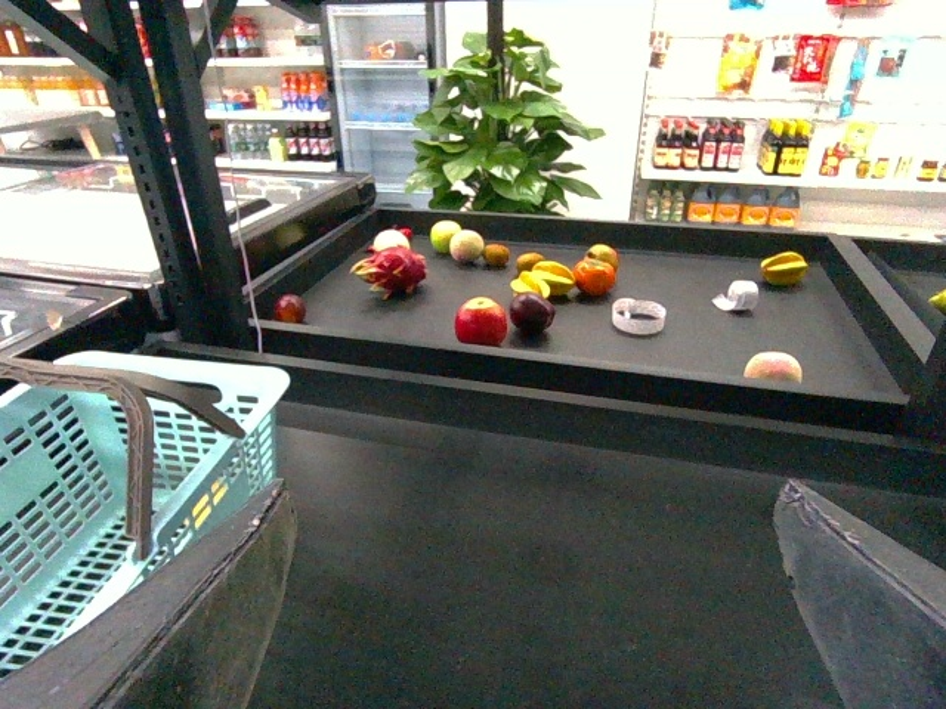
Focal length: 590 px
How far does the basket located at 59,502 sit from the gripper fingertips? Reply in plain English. Straight-line range from the fingertips to the basket located at 59,502: 0.065 m.
